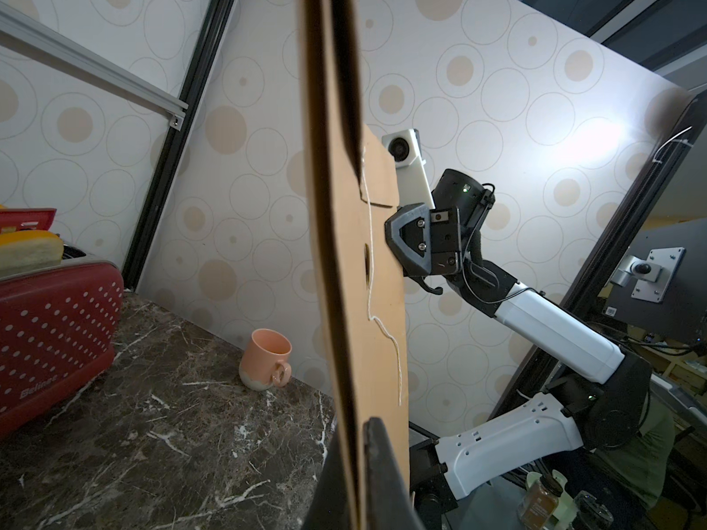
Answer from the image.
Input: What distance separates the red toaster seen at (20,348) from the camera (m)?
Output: 0.335
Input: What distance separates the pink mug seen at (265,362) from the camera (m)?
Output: 0.604
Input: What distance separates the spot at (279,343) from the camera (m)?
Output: 0.666
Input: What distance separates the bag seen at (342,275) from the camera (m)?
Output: 0.083
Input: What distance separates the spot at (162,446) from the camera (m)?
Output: 0.437
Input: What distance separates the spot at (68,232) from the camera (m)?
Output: 0.599
